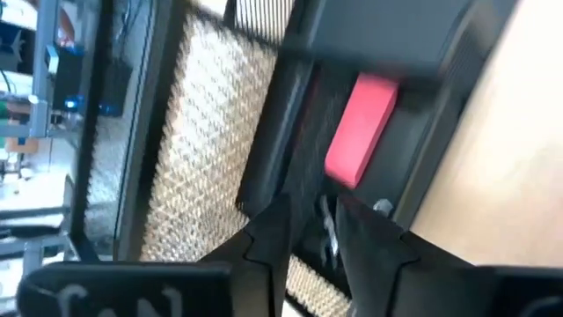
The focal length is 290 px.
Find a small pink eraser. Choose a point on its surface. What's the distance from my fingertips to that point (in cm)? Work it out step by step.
Where the fingertips would meet: at (310, 211), depth ≈ 11.0 cm
Small pink eraser: at (370, 106), depth ≈ 13.8 cm
Forward = object depth − fingertip depth = 13.8 − 11.0 = 2.8 cm
Right of the fingertips ≈ 3.2 cm
Down from the fingertips ≈ -4.6 cm
Distance = √(forward² + right² + down²) = √(2.8² + 3.2² + (-4.6)²) = 6.3 cm
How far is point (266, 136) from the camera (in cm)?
18.9
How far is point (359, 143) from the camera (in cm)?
14.2
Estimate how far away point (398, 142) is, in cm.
13.2
